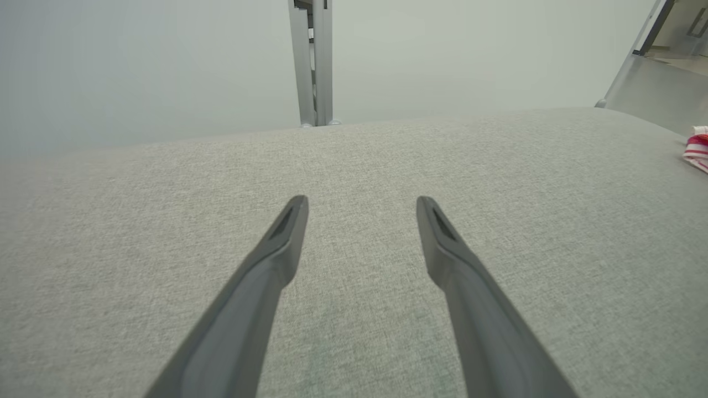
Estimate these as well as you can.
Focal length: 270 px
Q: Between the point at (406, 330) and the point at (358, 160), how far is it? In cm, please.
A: Around 15.9 centimetres.
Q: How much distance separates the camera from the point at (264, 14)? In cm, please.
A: Around 47.3 centimetres.
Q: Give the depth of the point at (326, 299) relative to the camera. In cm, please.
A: Around 14.8 centimetres.
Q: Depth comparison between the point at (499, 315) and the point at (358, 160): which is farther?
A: The point at (358, 160).
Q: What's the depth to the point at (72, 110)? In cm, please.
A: Around 46.3 centimetres.
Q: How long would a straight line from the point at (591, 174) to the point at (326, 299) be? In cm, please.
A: Around 28.0 centimetres.
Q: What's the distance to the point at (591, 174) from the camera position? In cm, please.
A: Around 25.5 centimetres.
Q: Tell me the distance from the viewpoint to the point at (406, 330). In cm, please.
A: Around 13.6 centimetres.
